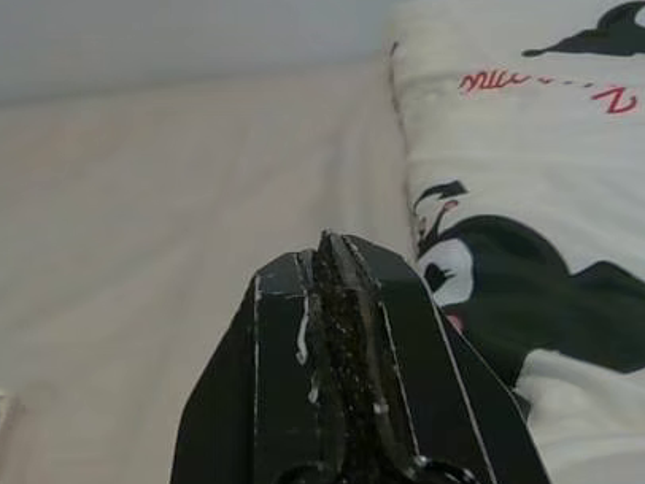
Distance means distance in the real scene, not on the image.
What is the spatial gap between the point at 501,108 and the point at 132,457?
330mm

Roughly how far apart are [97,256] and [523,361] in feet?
1.116

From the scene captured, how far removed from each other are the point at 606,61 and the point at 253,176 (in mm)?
290

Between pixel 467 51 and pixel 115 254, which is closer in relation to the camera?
pixel 115 254

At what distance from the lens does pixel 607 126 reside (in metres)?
0.417

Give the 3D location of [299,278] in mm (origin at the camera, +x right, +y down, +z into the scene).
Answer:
(-3, 5, 87)

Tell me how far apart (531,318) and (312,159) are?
0.311m

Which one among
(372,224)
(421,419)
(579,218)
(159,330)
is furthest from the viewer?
(372,224)

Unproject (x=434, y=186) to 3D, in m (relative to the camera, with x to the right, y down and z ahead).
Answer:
(0.069, -0.034, 0.409)

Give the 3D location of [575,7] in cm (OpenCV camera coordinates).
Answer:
(22.8, -21.2, 59.8)

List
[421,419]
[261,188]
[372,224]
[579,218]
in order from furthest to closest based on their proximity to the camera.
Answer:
1. [261,188]
2. [372,224]
3. [579,218]
4. [421,419]

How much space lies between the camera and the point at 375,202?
484 mm

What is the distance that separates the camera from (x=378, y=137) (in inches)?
22.51

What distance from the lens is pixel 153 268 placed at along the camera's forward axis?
1.538 ft

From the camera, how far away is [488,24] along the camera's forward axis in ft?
1.996

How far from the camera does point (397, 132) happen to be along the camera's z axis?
0.571m

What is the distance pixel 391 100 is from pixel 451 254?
1.092ft

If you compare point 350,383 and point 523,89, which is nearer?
point 350,383

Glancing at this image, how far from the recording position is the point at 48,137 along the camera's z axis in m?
0.753

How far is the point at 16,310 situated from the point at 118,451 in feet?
0.580

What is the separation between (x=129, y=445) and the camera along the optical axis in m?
0.333

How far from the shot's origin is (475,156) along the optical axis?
1.367ft

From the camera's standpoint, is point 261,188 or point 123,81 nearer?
point 261,188
